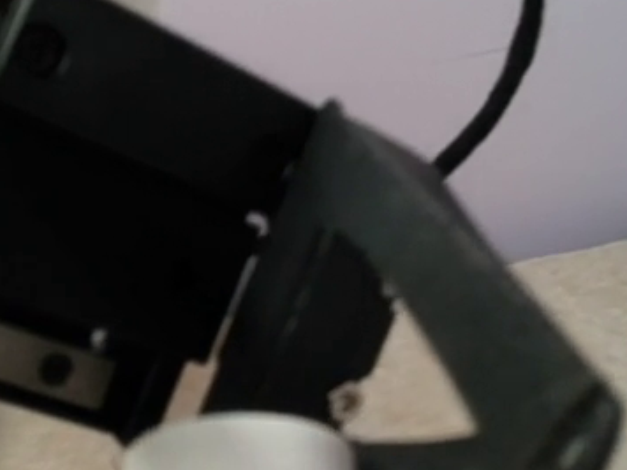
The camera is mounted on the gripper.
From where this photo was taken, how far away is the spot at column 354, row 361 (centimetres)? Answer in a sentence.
The spot at column 354, row 361 appears at a camera distance of 13.7 cm.

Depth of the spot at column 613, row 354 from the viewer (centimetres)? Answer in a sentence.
In camera coordinates, the spot at column 613, row 354 has a depth of 62.4 cm.

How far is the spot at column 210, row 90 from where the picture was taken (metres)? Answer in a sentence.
Measured from the camera, the spot at column 210, row 90 is 0.135 m away.

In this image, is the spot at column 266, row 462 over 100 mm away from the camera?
No

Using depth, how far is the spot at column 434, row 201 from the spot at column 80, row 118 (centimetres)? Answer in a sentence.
In the real scene, the spot at column 434, row 201 and the spot at column 80, row 118 are separated by 5.2 cm, point to point.

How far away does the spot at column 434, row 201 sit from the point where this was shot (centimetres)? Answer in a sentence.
Along the camera's viewing axis, the spot at column 434, row 201 is 11.3 cm out.

